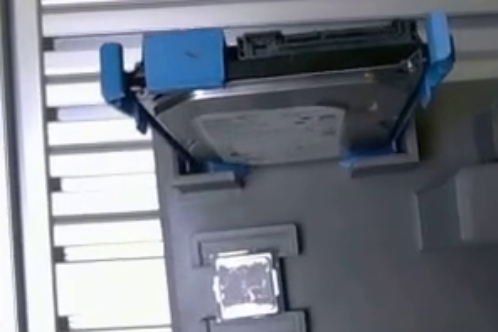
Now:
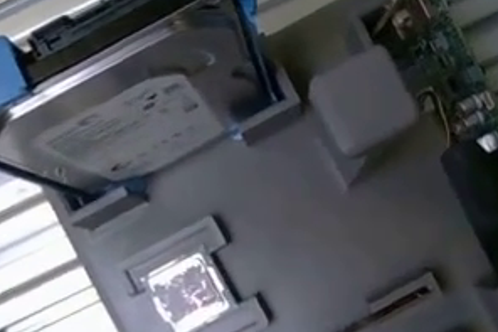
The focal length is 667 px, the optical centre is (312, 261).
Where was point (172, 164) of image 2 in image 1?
[278, 165]
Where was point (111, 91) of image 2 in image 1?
[282, 104]
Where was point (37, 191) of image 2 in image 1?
[146, 138]
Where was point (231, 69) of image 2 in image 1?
[381, 118]
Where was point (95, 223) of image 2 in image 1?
[188, 189]
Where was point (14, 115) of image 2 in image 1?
[196, 96]
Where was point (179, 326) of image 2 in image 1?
[226, 310]
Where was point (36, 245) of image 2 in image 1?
[125, 183]
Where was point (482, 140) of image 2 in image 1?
out of view
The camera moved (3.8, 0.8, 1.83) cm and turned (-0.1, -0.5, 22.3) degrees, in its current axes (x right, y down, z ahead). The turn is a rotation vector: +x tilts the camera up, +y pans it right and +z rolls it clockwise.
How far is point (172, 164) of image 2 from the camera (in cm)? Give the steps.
Same point in image 1: (278, 165)
Lens distortion: small
Corrected for the turn = (278, 165) rotated by (0.1, 0.5, -22.3) degrees = (250, 183)
Parallax in x = 250 - 172 = 78 px
Pixels from centre = 250 - 312 = -62 px
Depth = (focal length * move right - pixels from centre * move ahead) / parallax = (667 * 3.8 - (-62) * 1.83) / 78 = (2534.6 - (-113.46)) / 78 = 2648.06 / 78 = 33.9 cm
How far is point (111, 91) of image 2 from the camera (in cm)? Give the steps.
Same point in image 1: (282, 104)
Lens distortion: small
Corrected for the turn = (282, 104) rotated by (0.1, 0.5, -22.3) degrees = (230, 125)
Parallax in x = 230 - 111 = 119 px
Pixels from centre = 230 - 312 = -82 px
Depth = (focal length * move right - pixels from centre * move ahead) / parallax = (667 * 3.8 - (-82) * 1.83) / 119 = (2534.6 - (-150.06)) / 119 = 2684.66 / 119 = 22.6 cm
